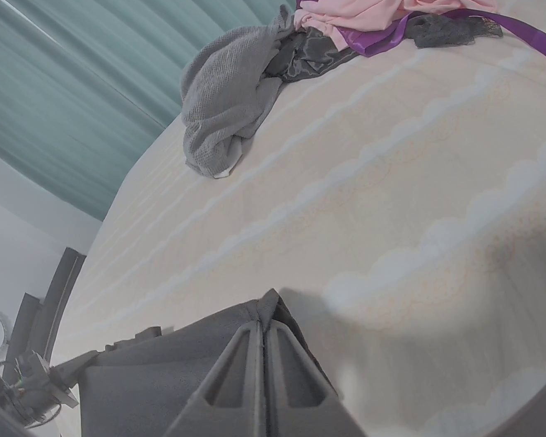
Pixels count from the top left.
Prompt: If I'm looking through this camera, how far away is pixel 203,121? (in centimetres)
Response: around 22.9 centimetres

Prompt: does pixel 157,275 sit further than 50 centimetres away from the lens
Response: no

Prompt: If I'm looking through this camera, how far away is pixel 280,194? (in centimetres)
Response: around 17.9 centimetres

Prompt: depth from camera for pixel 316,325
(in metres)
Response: around 0.108 metres

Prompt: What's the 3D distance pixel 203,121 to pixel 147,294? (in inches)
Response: around 8.8 inches

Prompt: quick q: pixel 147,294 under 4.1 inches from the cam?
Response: no

